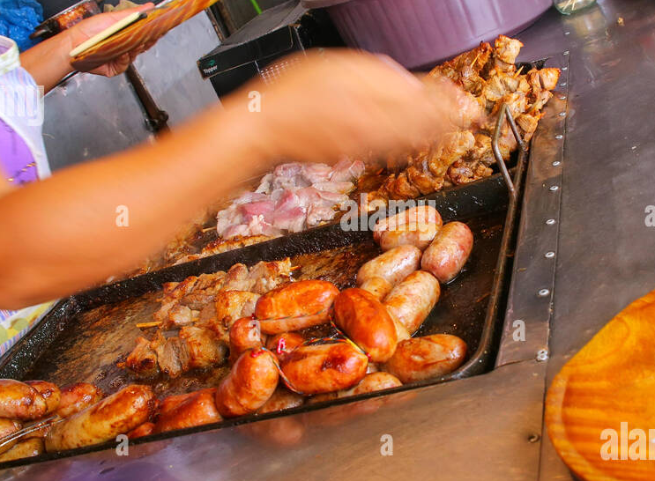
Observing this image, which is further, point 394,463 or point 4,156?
point 4,156

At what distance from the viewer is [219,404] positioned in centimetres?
190

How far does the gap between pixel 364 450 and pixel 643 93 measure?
1.80 metres

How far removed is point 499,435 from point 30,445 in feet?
4.74

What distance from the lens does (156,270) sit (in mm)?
3114

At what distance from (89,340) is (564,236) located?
74.8 inches

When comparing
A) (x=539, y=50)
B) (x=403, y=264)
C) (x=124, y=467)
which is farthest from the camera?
(x=539, y=50)

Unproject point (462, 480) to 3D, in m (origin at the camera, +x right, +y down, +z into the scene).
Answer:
(0.24, 0.43, 1.30)

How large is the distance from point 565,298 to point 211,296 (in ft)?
4.71

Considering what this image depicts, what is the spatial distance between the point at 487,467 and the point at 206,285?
66.9 inches

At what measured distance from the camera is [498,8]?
3586 mm

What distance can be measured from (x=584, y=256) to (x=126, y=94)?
5.00 metres

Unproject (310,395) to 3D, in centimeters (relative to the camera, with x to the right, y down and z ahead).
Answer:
(-4, 40, 188)

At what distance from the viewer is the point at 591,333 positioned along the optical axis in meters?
1.53

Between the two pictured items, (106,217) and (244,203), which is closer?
(106,217)

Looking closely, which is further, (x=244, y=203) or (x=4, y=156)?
(x=244, y=203)

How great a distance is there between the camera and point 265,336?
2.25m

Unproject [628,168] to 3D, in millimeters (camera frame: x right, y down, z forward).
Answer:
(909, -216, 2149)

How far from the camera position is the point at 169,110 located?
6556 mm

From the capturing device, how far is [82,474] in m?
1.83

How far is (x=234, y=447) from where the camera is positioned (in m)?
1.68

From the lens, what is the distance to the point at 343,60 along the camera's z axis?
1.64m

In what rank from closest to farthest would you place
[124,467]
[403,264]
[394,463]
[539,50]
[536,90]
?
[394,463]
[124,467]
[403,264]
[536,90]
[539,50]
